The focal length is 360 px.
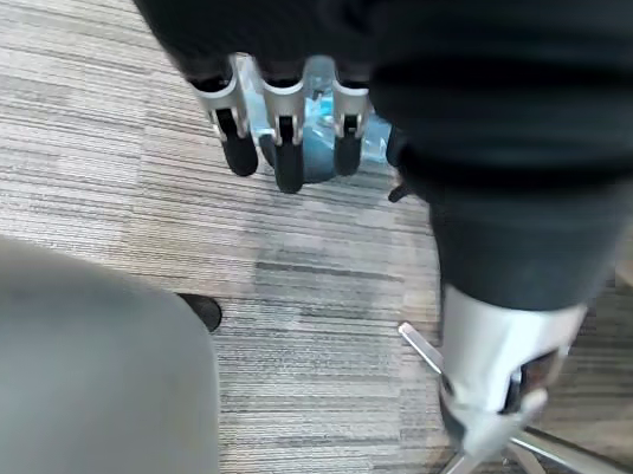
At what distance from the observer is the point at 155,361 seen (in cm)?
15.2

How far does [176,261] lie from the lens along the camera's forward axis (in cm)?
55.3

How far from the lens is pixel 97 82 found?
1.877 ft

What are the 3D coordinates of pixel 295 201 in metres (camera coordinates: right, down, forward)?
(-0.036, -0.061, 0.621)

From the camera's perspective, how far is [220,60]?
0.278 feet

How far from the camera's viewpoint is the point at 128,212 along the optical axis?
1.797 feet

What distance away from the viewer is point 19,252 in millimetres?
124

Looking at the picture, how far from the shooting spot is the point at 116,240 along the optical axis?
536 millimetres

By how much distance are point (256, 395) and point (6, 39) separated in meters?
0.66

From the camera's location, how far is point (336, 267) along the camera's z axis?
2.040ft

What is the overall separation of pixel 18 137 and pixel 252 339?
1.483 feet

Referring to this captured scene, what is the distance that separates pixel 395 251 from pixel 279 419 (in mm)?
348

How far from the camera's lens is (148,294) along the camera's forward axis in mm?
168

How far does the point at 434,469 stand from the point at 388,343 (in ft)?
0.77

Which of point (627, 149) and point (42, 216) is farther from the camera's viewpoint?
point (42, 216)

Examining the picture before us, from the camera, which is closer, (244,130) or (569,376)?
(244,130)

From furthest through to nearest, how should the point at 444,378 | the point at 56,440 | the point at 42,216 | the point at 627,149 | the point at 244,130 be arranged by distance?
the point at 42,216, the point at 244,130, the point at 56,440, the point at 444,378, the point at 627,149

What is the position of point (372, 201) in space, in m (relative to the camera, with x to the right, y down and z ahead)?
(0.104, -0.066, 0.661)

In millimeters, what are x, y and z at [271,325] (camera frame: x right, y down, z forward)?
(-72, 144, 575)

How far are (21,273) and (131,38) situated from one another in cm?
61.9

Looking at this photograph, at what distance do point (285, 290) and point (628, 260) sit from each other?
0.74 metres

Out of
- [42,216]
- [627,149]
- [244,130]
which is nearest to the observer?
[627,149]

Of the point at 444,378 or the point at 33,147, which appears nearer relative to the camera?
the point at 444,378
